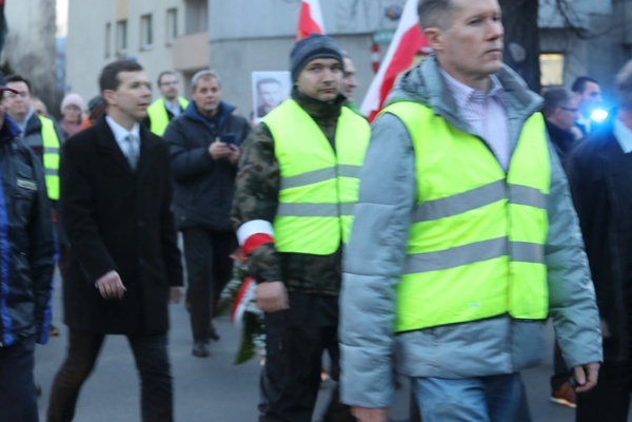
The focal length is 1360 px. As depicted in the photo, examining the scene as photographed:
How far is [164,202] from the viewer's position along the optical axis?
266 inches

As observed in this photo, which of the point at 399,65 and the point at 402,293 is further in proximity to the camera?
the point at 399,65

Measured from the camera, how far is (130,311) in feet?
21.3

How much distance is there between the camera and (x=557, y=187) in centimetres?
416

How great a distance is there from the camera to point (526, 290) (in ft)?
12.8

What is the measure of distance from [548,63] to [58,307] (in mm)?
19677

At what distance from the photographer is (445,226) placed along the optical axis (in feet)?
12.8

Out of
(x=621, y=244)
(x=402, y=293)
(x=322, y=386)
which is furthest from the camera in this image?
(x=322, y=386)

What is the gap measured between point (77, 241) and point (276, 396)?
134cm

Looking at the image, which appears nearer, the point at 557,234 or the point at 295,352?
the point at 557,234

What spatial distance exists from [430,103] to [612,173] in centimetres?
180

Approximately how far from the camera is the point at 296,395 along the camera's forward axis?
18.9 feet

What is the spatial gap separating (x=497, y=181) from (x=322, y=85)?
2.20 meters

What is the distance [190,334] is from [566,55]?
2046 centimetres

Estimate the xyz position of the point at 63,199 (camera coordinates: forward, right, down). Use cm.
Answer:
(660, -123, -5)

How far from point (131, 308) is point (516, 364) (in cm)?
299

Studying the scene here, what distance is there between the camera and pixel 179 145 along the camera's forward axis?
34.3ft

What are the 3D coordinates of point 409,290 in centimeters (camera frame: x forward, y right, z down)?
(390, 27, 23)

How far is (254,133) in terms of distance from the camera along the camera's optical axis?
6.01m

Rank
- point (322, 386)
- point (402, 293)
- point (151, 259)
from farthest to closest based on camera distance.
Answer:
point (322, 386) > point (151, 259) > point (402, 293)

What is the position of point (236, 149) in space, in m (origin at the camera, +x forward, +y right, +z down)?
(10.18, -0.60, -0.46)

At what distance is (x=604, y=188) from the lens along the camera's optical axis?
5500 mm

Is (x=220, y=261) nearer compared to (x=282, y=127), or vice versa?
(x=282, y=127)
